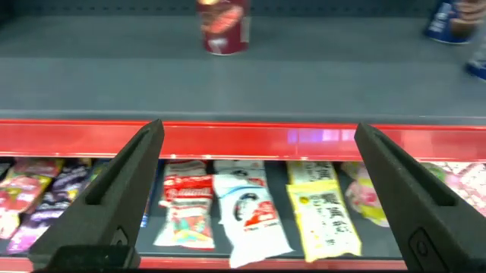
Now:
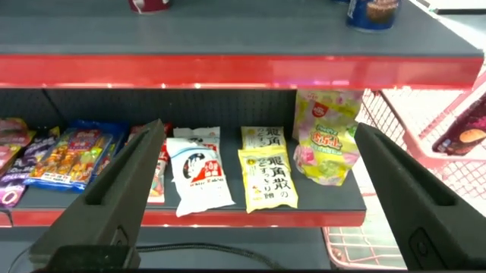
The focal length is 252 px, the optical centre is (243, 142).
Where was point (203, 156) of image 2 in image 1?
[255, 196]
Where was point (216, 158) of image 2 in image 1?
[269, 198]
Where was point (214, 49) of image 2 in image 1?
[337, 117]
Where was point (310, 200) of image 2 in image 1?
[373, 246]
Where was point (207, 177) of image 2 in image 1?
[263, 220]
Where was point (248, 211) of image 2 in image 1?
[309, 260]
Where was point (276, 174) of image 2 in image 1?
[333, 215]
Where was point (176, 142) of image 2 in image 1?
[224, 179]
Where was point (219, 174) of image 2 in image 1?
[274, 217]
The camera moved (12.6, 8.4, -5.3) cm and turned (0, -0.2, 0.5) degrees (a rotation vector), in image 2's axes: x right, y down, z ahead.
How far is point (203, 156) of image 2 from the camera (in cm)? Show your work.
In image 1: (255, 196)
Lens distortion: small
Corrected for the turn = (255, 196) rotated by (0, 0.2, -0.5) degrees = (256, 196)
Disparity in x = 256 - 203 = 53 px
Pixels from centre = 256 - 243 = 13 px
Depth = (focal length · move right - pixels from centre · move ahead) / disparity = (252 · 12.6 - 13 · (-5.3)) / 53 = (3175.2 - (-68.9)) / 53 = 3244.1 / 53 = 61.2 cm
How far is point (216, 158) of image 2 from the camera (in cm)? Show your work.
In image 1: (269, 198)
Lens distortion: small
Corrected for the turn = (269, 198) rotated by (0, 0.2, -0.5) degrees = (270, 198)
Disparity in x = 270 - 216 = 54 px
Pixels from centre = 270 - 243 = 27 px
Depth = (focal length · move right - pixels from centre · move ahead) / disparity = (252 · 12.6 - 27 · (-5.3)) / 54 = (3175.2 - (-143.1)) / 54 = 3318.3 / 54 = 61.5 cm
